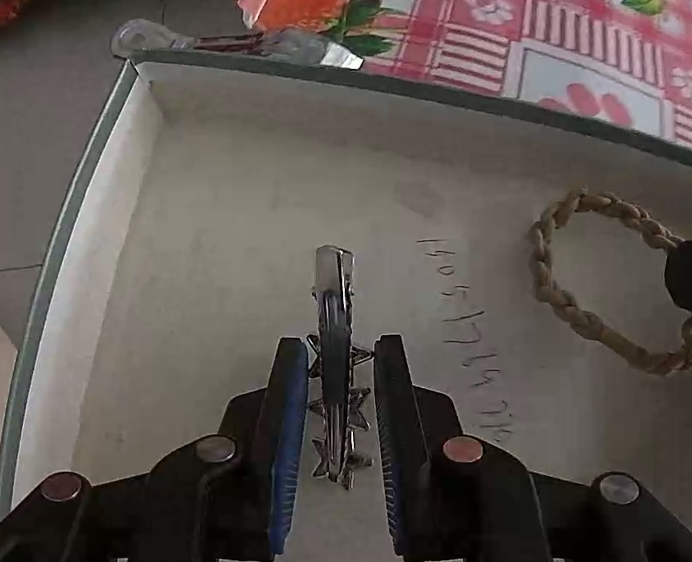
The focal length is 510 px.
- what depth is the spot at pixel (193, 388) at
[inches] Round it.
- That's 5 inches.
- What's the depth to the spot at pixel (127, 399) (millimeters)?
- 135 millimeters.
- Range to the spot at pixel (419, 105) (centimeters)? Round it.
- The depth is 13 centimeters.
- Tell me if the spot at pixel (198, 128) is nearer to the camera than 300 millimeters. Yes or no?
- Yes.
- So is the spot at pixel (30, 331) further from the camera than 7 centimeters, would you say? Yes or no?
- Yes.
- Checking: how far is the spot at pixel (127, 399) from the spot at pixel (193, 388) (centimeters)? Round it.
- Somewhere around 2 centimeters.
